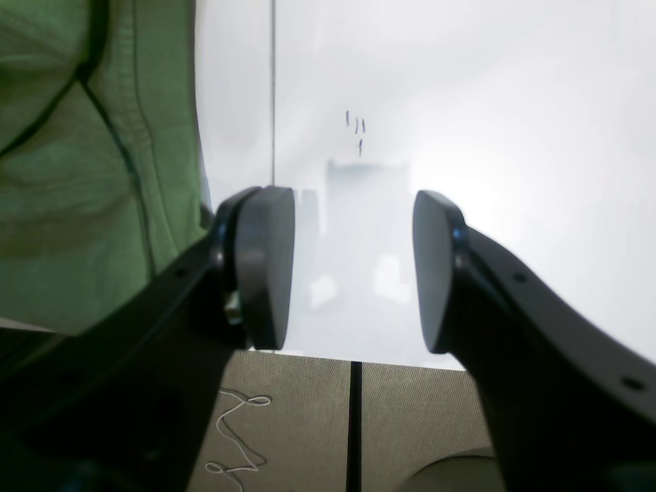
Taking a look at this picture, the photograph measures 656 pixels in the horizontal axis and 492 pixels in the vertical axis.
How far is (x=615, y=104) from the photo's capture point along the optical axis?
14.2cm

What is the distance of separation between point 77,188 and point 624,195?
243mm

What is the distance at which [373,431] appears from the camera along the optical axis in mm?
1103

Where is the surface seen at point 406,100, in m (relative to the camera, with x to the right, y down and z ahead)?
(0.031, -0.058, 0.147)

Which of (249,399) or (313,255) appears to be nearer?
(313,255)

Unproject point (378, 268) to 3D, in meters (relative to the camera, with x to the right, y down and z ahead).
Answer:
(0.024, 0.011, 0.179)

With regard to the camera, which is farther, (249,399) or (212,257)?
(249,399)

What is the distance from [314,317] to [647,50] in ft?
0.59

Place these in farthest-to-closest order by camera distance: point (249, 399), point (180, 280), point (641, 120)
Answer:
point (249, 399) → point (641, 120) → point (180, 280)

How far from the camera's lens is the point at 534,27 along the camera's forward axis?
0.13m

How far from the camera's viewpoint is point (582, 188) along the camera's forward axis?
0.16m

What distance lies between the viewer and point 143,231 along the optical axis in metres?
0.18

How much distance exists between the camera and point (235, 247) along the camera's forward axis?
0.286ft

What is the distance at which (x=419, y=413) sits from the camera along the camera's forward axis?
106.2 cm

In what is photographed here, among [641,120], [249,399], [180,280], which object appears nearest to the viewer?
[180,280]

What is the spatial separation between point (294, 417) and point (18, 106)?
110.1 cm

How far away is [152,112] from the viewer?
15.7 cm

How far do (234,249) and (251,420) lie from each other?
117.8 cm

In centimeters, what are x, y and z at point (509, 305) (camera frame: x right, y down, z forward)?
(3.4, 1.1, 6.8)

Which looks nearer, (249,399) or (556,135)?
(556,135)

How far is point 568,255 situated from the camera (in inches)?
6.65

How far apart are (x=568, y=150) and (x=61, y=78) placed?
0.21 metres
